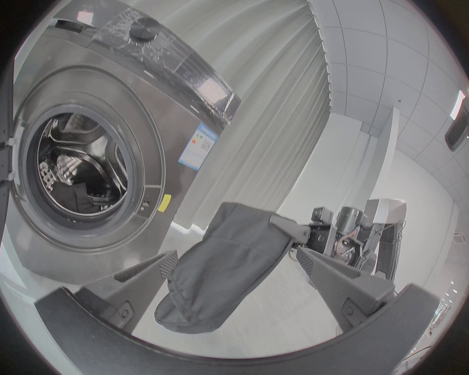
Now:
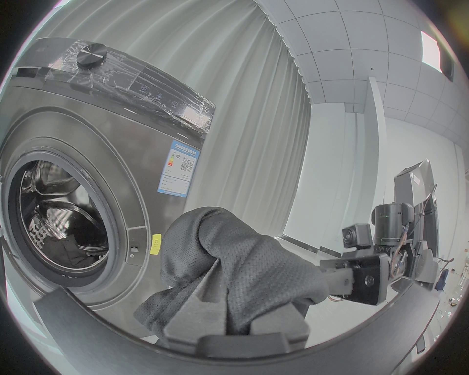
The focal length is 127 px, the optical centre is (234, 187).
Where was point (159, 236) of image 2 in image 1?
[169, 196]
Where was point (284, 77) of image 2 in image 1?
[312, 80]
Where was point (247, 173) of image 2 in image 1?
[250, 161]
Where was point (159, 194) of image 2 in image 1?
[178, 164]
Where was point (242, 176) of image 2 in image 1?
[245, 162]
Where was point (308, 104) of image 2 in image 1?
[328, 111]
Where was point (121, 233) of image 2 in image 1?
[139, 188]
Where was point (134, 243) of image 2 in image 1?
[147, 198]
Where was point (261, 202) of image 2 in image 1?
[255, 190]
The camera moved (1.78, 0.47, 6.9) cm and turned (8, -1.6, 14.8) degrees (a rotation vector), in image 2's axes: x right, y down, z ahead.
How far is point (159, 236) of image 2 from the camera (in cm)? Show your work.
Same point in image 1: (169, 196)
Lens distortion: too large to triangulate
Estimated depth: about 24.7 cm
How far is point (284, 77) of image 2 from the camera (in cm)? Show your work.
Same point in image 1: (312, 80)
Lens distortion: too large to triangulate
Estimated depth: about 119.8 cm
